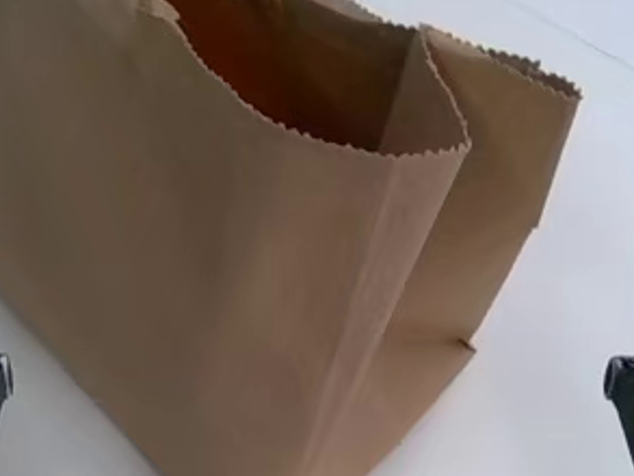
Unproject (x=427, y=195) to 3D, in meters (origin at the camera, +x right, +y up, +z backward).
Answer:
(0.020, 0.008, -0.160)

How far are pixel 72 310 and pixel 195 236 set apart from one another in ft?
0.234

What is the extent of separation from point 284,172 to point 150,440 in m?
0.106

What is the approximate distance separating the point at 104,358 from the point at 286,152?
4.09 inches

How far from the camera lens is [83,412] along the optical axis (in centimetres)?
25.1

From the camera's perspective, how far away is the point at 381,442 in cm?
24.5

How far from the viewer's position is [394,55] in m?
0.181

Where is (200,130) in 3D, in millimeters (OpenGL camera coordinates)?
(-24, 21, -172)

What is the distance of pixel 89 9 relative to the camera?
18.6 cm

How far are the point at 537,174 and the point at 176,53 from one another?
0.286 feet

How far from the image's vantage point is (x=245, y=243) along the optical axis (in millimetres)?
173

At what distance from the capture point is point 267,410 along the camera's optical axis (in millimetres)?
194

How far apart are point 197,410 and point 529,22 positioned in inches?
12.03

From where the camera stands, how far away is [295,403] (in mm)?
188

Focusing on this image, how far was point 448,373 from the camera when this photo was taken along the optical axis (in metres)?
0.264

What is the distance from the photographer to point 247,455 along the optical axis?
0.671 feet

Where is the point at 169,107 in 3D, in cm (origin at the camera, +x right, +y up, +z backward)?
(-3.0, 2.7, -17.7)

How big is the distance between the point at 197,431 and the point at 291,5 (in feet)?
0.345
